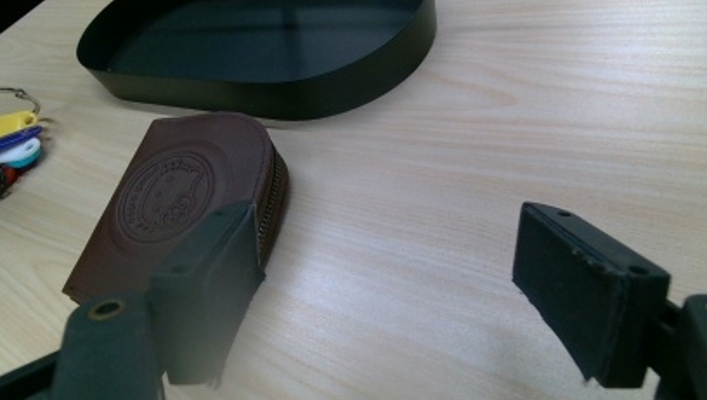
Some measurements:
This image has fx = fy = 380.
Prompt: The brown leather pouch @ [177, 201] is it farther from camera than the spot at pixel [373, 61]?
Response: nope

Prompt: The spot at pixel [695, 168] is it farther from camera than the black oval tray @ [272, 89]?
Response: nope

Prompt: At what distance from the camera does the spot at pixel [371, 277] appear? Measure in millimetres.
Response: roughly 162 millimetres

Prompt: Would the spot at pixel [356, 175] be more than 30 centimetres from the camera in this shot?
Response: nope

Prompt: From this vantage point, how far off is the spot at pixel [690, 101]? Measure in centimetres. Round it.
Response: roughly 17 centimetres

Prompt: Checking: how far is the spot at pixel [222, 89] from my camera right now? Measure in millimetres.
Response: roughly 226 millimetres

